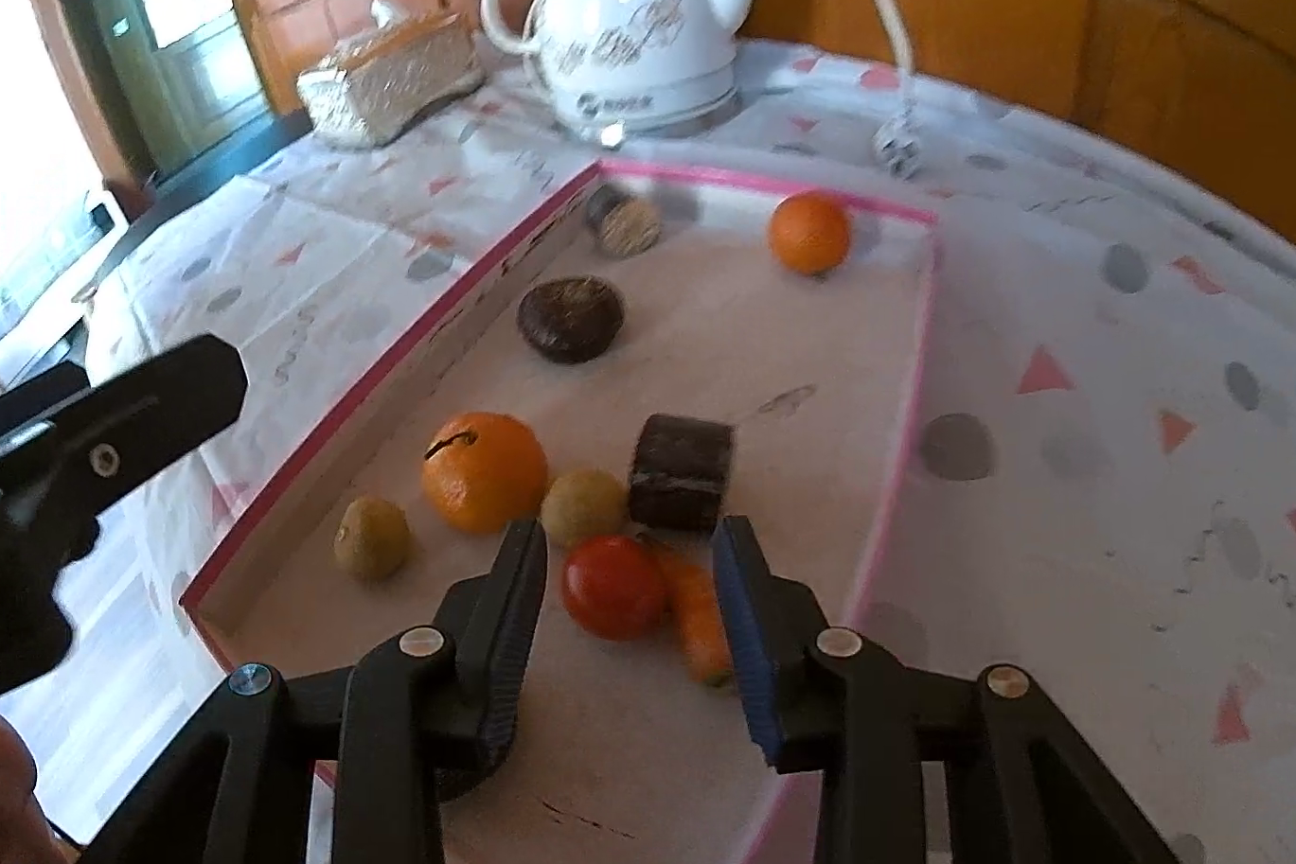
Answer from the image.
### With two side-by-side cameras at this spot, which would have the bigger pixel offset between views: the round red-orange fruit @ (x=811, y=225) or the red tomato @ (x=612, y=580)?
[a] the red tomato
[b] the round red-orange fruit
[a] the red tomato

### Considering only the red tomato @ (x=612, y=580) and the round red-orange fruit @ (x=811, y=225), is the round red-orange fruit @ (x=811, y=225) in the foreground or the background?
[a] the background
[b] the foreground
[a] the background

### In the camera image, which way does the gripper travel when it goes straight from the round red-orange fruit @ (x=811, y=225) over to the red tomato @ (x=612, y=580): left or right?
[a] left
[b] right
[a] left

### To put a marker next to the round red-orange fruit @ (x=811, y=225) on the side farthest from the dark round fruit @ (x=570, y=319), should it go on the right or left of the round red-orange fruit @ (x=811, y=225) in the photo?
[a] right
[b] left
[a] right

